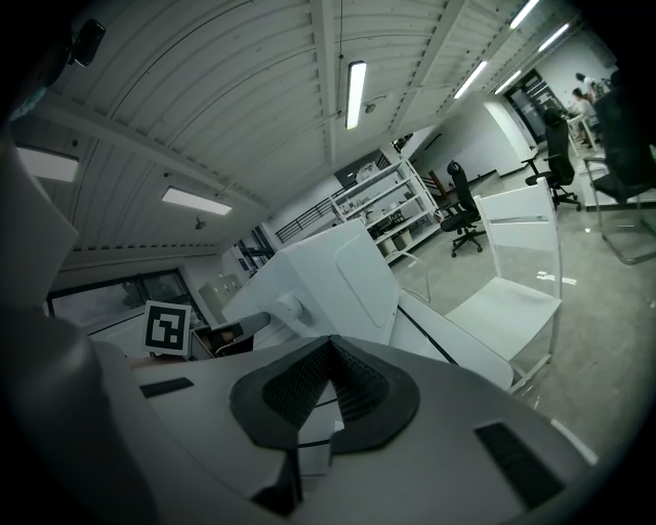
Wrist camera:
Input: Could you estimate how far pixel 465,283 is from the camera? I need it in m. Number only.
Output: 1.38
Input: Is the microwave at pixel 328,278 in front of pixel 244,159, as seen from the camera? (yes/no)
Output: Yes.
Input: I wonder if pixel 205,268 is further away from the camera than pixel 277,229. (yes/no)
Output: No.
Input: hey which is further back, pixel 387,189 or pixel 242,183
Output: pixel 387,189
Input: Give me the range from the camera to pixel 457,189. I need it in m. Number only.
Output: 1.52
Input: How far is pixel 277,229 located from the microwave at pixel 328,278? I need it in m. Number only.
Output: 5.03
